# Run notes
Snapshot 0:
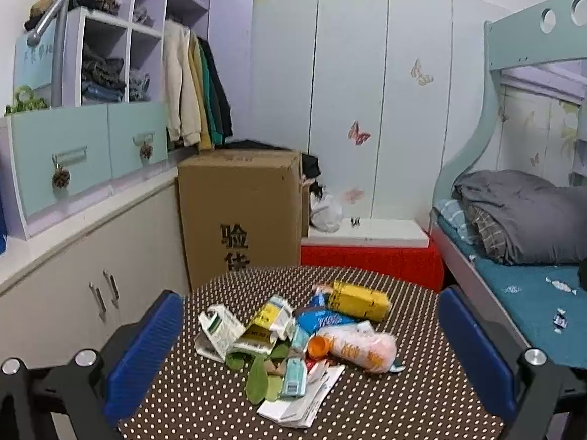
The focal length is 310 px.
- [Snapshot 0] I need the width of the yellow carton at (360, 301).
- Approx. 2.0 inches.
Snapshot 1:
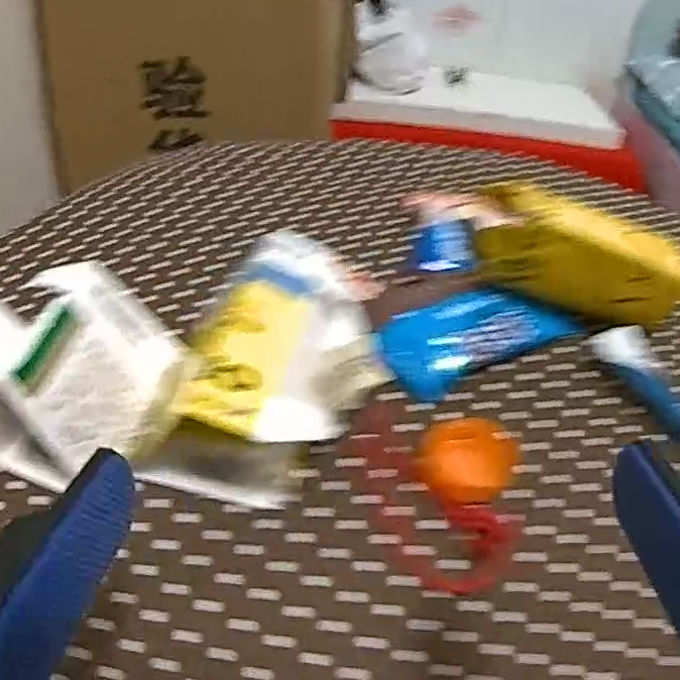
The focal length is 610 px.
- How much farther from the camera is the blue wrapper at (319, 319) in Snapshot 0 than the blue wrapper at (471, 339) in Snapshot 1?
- 8.0 inches.
